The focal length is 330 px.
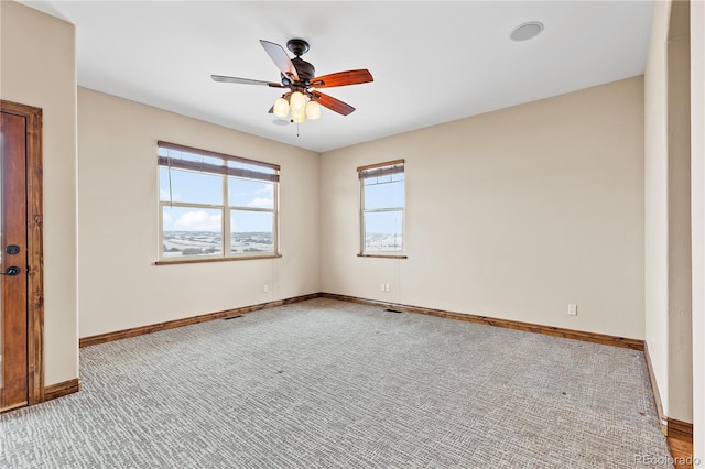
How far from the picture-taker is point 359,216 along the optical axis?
226 inches

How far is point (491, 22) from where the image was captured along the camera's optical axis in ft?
8.26

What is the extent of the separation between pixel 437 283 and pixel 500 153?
6.39 ft

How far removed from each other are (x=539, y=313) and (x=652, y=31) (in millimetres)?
2849

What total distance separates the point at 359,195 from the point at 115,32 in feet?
12.6

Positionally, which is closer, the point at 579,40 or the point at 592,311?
the point at 579,40

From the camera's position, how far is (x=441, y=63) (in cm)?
310

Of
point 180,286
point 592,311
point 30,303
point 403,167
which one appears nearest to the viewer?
point 30,303

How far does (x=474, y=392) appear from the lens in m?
2.45

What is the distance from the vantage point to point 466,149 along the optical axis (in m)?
4.55

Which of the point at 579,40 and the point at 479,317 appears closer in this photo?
the point at 579,40

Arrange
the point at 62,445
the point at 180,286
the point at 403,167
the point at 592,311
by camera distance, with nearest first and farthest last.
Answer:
1. the point at 62,445
2. the point at 592,311
3. the point at 180,286
4. the point at 403,167

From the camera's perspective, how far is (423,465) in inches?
66.3

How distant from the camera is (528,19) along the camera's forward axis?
248 centimetres

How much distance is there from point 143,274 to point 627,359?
520cm

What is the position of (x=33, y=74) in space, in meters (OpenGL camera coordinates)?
(-2.26, 1.14, -2.35)

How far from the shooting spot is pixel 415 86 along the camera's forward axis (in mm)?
3578

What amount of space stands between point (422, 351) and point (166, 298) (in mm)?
3202

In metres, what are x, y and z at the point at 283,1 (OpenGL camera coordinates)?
(-0.48, 1.61, -2.29)

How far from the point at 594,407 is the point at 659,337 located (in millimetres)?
663

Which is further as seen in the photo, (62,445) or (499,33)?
(499,33)

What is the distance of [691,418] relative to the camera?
72.1 inches

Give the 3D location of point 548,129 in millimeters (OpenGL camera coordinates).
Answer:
(2291, 1233, -3889)
